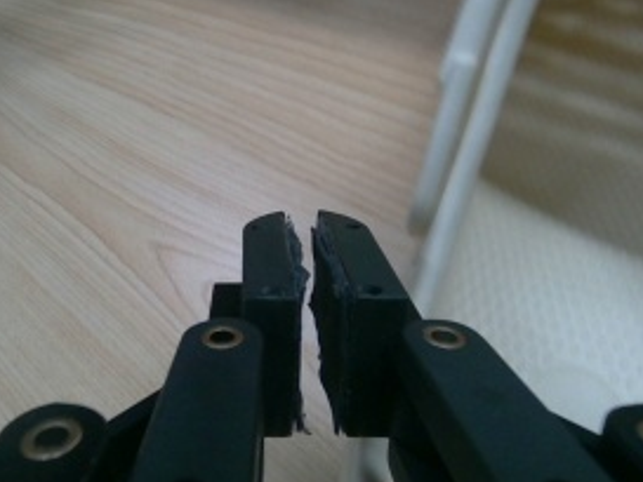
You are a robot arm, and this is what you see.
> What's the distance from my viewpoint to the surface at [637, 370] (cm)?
about 15.2 cm
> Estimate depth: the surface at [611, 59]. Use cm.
about 22.3 cm
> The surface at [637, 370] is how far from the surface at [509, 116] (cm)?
about 10.5 cm
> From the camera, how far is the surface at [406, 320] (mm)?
about 78 mm
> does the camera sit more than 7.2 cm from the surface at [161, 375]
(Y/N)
Y
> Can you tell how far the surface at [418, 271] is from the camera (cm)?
about 17.7 cm
